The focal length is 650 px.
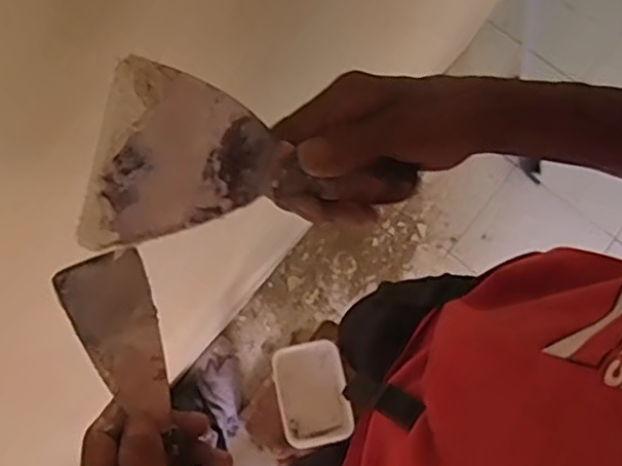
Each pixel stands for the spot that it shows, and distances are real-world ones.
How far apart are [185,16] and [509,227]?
1364 millimetres

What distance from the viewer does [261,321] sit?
7.054 ft

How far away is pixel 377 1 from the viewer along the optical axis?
212.8 centimetres

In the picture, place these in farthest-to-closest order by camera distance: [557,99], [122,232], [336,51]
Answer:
[336,51] > [557,99] > [122,232]

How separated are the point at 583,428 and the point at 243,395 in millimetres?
1873

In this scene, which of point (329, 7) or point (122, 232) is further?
point (329, 7)

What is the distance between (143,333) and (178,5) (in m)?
2.152

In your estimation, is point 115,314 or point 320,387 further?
point 320,387

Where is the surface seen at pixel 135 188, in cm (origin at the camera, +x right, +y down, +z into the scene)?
(-8.5, -2.2, 30.8)

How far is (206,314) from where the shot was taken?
6.782 ft

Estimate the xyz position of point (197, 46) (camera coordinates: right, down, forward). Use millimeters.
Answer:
(-409, -670, 2289)

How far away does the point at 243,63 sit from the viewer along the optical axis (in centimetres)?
243.3

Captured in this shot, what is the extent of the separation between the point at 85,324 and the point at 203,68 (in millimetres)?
2144

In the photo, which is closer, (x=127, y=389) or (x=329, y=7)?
(x=127, y=389)

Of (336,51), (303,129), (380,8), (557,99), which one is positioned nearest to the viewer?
(303,129)

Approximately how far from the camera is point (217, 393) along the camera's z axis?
2039mm

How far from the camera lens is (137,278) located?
365mm

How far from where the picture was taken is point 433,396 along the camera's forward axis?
41.4 cm

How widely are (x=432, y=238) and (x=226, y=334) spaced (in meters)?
0.778

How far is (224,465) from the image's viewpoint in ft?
1.233

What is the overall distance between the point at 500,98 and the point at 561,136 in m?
0.051

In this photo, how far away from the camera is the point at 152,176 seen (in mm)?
311

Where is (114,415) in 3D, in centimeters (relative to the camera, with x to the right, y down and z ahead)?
(-11.0, 10.2, 36.0)
